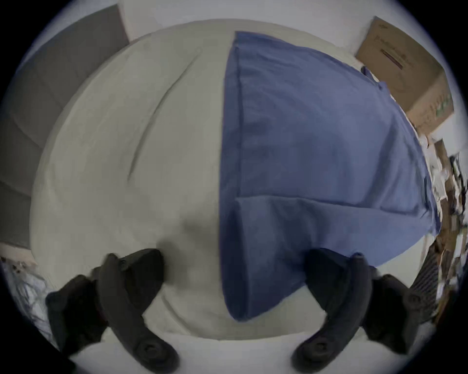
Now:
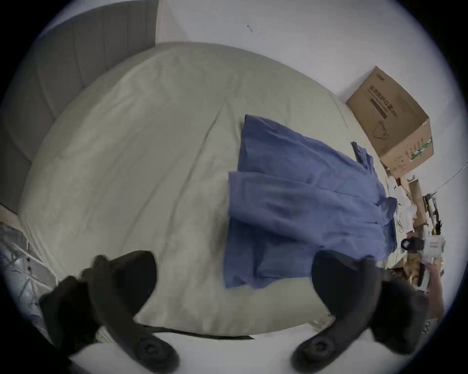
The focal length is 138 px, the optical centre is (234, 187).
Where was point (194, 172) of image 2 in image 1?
[140, 162]
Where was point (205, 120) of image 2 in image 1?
[162, 84]
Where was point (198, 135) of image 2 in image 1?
[150, 106]
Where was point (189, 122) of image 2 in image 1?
[141, 95]
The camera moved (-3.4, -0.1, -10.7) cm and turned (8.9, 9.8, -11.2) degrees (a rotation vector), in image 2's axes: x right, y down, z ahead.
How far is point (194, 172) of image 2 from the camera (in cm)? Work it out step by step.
Same point in image 1: (140, 162)
Lens distortion: too large to triangulate
Depth ≈ 19.6 cm
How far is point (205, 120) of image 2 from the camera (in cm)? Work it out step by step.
Same point in image 1: (162, 84)
Lens distortion: too large to triangulate
Depth ≈ 24.1 cm
